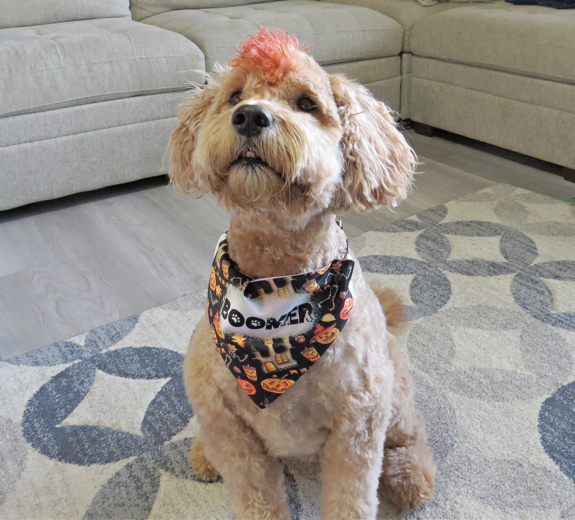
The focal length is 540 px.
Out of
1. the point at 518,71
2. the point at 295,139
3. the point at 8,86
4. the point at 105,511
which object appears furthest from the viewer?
the point at 518,71

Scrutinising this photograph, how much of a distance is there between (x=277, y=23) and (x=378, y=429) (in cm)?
222

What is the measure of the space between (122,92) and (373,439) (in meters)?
1.90

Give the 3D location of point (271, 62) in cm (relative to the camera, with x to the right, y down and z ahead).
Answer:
(-3, -32, 86)

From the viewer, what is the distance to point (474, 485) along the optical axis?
3.66 feet

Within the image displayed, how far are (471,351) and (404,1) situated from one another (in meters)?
2.46

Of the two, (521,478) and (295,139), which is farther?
(521,478)

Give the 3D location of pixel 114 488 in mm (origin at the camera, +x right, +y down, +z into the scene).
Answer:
(-362, 477, 1127)

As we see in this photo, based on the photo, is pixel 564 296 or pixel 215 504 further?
pixel 564 296

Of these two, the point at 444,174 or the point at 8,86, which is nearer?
the point at 8,86

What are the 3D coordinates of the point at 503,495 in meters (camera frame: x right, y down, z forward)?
(0.44, 0.48, 1.09)

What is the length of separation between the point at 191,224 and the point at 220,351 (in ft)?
4.44

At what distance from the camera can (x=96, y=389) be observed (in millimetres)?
1381

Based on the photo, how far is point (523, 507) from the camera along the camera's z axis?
1.07 meters

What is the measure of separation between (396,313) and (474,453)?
0.39 m

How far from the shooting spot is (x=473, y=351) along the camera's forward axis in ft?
4.85

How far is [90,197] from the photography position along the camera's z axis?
2.52m

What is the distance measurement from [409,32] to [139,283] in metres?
2.14

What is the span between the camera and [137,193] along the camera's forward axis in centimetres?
255

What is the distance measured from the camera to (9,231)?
2.21 meters

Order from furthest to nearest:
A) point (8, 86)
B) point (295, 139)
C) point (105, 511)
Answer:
point (8, 86)
point (105, 511)
point (295, 139)

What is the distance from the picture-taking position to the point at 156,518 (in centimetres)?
107

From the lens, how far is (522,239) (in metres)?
2.02
